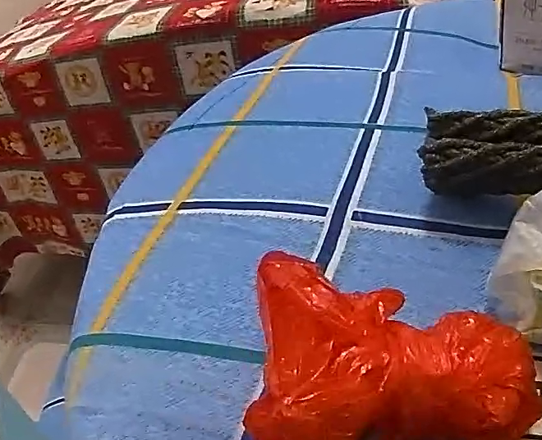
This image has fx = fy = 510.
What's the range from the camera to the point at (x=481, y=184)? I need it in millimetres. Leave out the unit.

186

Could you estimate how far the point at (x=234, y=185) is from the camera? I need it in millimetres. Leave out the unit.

248

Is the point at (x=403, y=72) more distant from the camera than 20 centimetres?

yes

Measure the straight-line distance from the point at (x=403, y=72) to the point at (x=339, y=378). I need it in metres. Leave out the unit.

0.262

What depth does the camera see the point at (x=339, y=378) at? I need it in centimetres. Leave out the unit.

11.1

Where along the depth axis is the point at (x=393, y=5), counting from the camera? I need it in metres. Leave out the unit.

0.539

